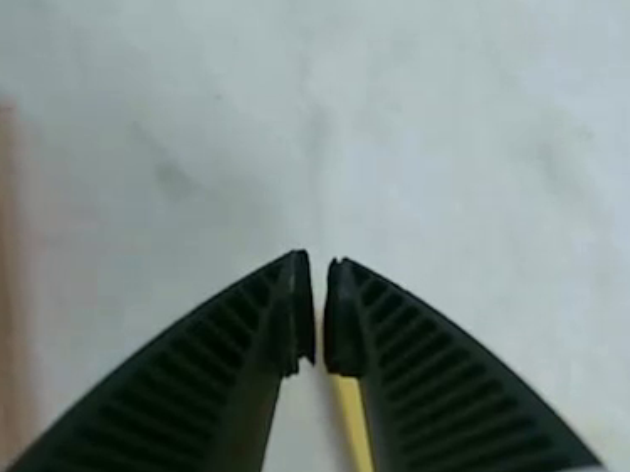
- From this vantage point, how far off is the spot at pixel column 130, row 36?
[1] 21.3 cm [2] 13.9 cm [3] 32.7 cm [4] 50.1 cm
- [2]
